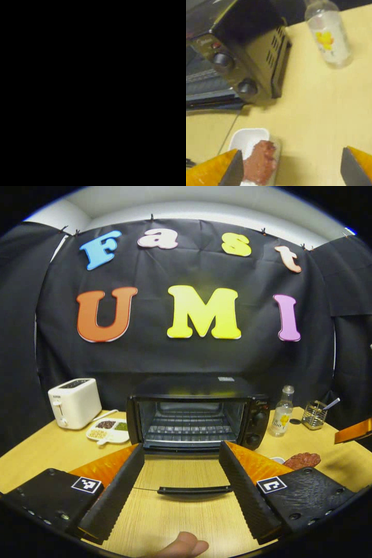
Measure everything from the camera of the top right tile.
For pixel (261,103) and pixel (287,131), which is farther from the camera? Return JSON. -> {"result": "pixel (261,103)"}
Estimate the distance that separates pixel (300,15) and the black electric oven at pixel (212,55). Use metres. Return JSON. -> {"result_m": 0.426}
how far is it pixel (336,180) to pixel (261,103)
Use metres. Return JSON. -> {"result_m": 0.234}
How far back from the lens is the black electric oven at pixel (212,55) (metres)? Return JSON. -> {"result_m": 0.312}
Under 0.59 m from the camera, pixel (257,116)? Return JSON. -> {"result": true}
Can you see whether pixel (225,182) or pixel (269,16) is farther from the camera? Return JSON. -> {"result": "pixel (269,16)"}
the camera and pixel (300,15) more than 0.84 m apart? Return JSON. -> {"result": false}
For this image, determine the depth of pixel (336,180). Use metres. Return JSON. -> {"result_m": 0.244}
